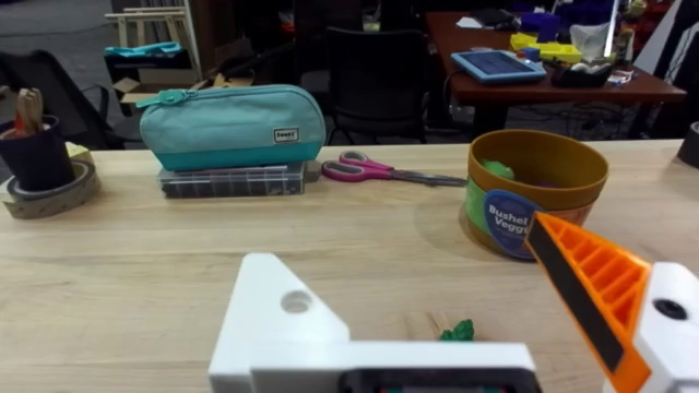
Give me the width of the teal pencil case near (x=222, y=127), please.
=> 10.5 cm
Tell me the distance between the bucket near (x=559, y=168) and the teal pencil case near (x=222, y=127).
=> 42.6 cm
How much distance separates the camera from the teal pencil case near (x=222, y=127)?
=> 52.6 cm
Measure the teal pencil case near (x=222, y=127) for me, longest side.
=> 24.4 cm
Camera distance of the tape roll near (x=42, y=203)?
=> 50.3 cm
